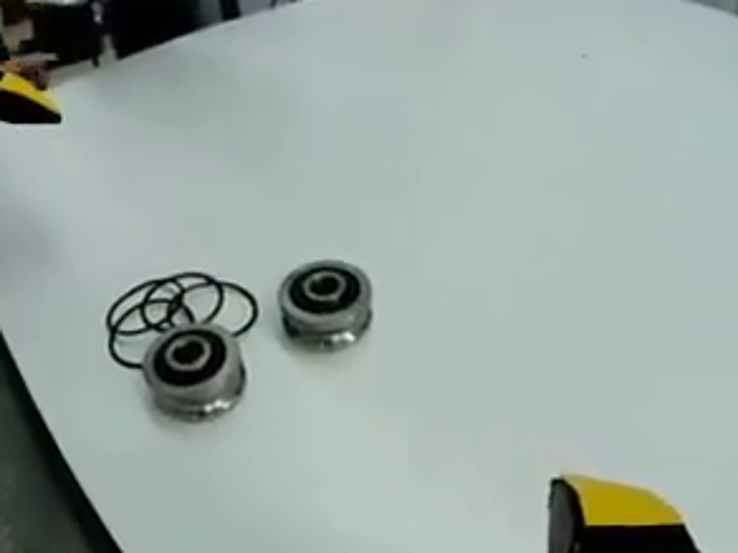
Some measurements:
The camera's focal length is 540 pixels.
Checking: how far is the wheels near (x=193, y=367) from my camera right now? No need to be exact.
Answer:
20 centimetres
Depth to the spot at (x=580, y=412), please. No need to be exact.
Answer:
20 centimetres
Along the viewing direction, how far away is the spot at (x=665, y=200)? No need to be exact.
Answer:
31 centimetres
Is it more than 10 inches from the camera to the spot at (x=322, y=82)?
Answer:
yes
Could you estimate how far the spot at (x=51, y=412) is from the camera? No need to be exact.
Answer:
20 centimetres
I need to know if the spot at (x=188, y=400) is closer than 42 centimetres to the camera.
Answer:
yes
